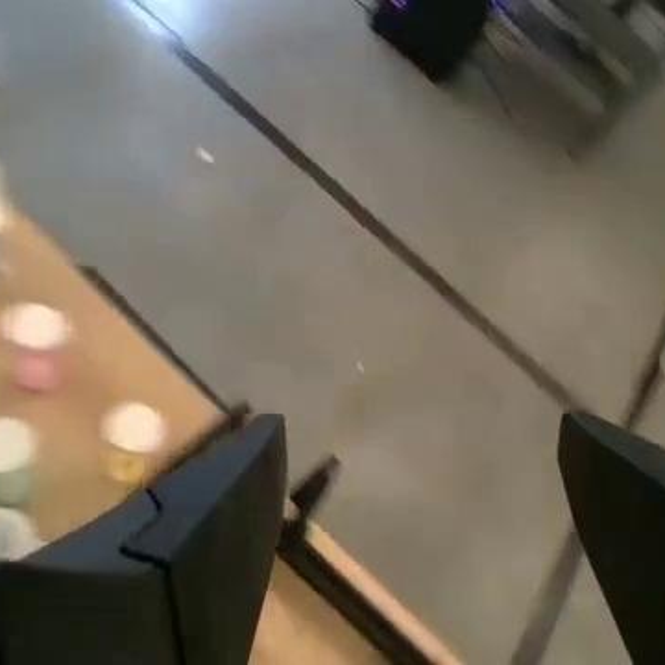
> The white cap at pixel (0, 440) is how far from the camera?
27.5 cm from the camera.
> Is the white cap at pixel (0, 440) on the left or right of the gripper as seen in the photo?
Going by the photo, left.
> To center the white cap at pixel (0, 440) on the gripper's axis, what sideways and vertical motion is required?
The gripper should go 18.5 cm left and 8.7 cm down.
